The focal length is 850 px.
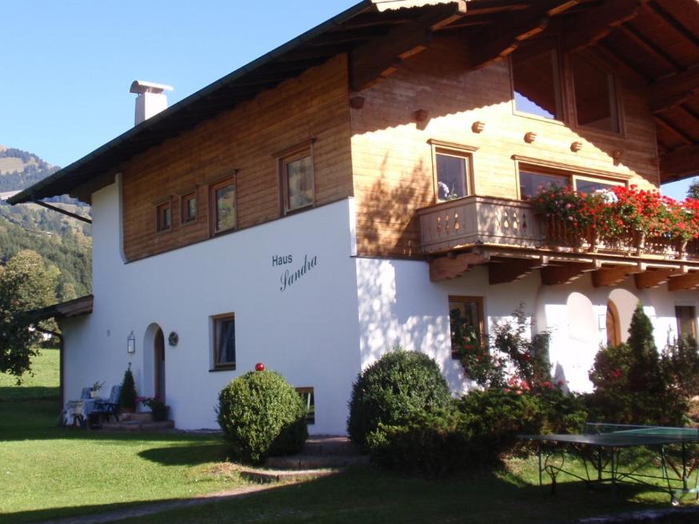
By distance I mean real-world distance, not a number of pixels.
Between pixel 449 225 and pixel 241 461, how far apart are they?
548 centimetres

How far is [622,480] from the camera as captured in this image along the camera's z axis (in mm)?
11371

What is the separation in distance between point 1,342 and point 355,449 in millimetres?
11211

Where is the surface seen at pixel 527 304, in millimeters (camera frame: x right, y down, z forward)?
(3590, 853, 17139)

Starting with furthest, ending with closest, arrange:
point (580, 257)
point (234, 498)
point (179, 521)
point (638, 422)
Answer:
point (580, 257), point (638, 422), point (234, 498), point (179, 521)

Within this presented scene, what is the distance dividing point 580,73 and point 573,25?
1372 millimetres

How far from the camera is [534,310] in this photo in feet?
56.4

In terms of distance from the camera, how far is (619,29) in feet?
63.2

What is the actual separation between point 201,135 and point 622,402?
36.0 feet

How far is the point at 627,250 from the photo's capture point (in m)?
17.1

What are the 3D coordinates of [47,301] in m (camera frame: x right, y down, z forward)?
(-20.58, 2.72, 57.24)

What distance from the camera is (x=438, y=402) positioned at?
12.8 metres

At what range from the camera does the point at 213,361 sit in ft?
60.5

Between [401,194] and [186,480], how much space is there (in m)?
6.45

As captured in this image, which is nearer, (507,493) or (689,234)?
(507,493)

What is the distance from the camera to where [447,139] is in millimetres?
16346

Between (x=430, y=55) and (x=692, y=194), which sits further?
(x=692, y=194)

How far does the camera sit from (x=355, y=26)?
14.1m

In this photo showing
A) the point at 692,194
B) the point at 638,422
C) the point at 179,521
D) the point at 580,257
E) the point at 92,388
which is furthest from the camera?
the point at 692,194

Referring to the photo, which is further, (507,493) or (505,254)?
(505,254)

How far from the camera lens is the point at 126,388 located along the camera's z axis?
21.1m

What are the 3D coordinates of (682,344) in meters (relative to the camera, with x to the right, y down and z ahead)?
(5.60, 1.39, 14.35)

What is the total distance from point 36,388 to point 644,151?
83.8 feet
